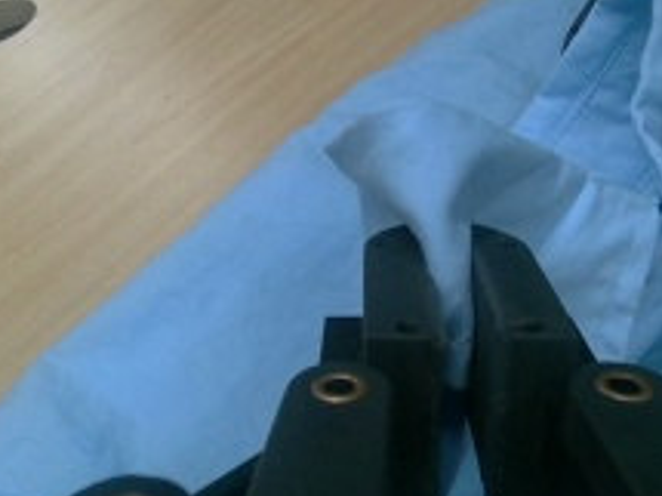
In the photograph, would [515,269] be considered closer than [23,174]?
Yes

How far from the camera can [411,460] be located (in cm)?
7.7

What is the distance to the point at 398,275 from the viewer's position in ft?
0.300

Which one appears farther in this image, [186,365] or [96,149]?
[96,149]

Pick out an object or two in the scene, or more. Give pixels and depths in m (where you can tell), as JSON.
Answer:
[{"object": "shirt", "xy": [180, 337], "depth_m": 0.212}, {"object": "collar", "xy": [641, 72]}]

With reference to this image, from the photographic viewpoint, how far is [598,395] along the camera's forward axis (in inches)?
2.67

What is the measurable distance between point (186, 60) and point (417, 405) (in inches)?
10.69

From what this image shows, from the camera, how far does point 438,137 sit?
0.345 feet

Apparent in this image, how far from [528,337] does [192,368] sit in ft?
0.482

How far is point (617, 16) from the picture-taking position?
0.161m

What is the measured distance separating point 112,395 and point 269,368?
4.8 centimetres

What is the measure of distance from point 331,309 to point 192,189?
0.086m

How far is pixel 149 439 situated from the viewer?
0.631 feet

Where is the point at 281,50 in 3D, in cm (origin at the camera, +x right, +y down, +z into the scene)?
(-2.2, -9.0, 30.6)

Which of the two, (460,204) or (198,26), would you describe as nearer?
(460,204)

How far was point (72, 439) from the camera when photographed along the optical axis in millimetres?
195

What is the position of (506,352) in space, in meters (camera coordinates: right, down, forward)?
(0.020, 0.012, 0.075)

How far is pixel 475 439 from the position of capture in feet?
0.279
